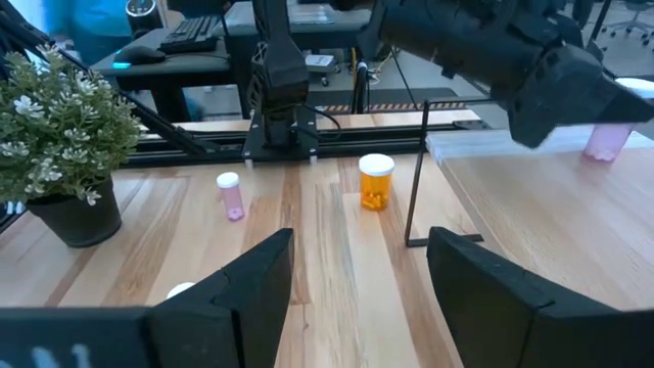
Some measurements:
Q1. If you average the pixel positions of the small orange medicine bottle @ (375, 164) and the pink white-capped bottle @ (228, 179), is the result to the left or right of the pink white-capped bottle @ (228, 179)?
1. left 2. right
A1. 2

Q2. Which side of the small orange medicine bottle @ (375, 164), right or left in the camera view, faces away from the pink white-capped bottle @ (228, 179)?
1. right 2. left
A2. 1

